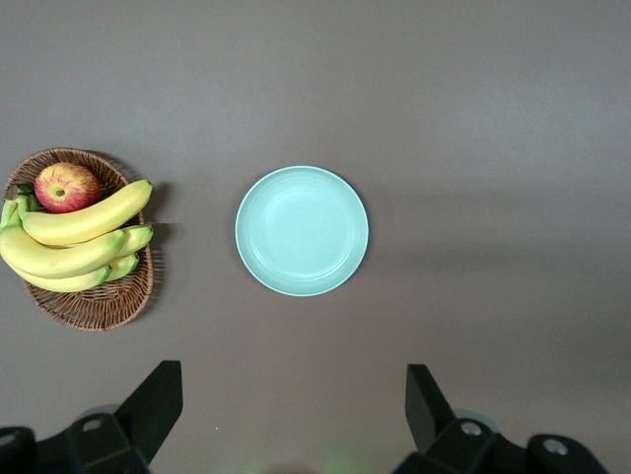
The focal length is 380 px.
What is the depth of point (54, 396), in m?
0.66
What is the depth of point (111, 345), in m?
0.64
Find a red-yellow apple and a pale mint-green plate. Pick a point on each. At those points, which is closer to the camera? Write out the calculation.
Red-yellow apple: at (67, 186), depth ≈ 50.7 cm
Pale mint-green plate: at (302, 229), depth ≈ 59.1 cm
Depths: 50.7 < 59.1
Closer: red-yellow apple
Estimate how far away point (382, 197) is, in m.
0.58
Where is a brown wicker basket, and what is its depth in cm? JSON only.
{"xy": [89, 305], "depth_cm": 60.9}
